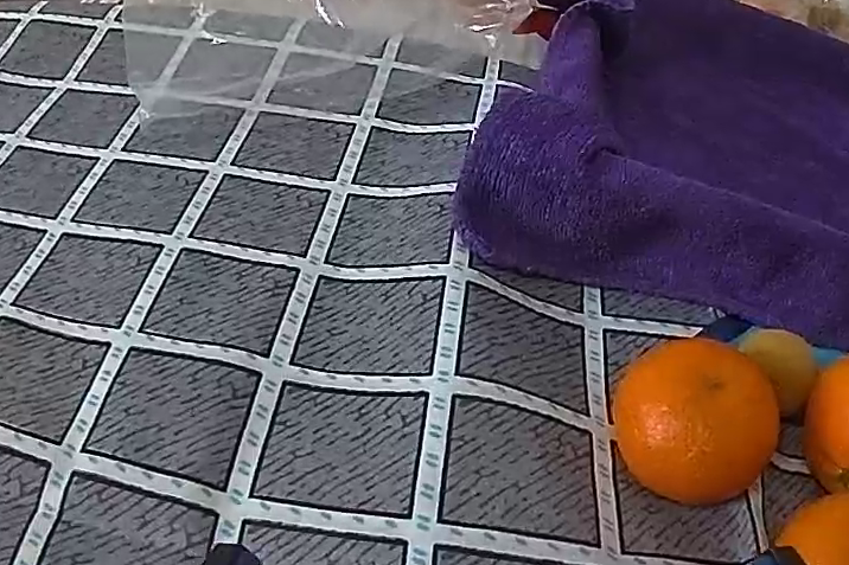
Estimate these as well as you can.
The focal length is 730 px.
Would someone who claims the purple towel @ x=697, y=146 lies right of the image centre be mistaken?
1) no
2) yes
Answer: 1
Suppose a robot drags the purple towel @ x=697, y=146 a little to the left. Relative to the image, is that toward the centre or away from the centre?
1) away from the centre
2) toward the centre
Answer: 2
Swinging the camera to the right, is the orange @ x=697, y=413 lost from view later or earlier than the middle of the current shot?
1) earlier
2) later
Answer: 2
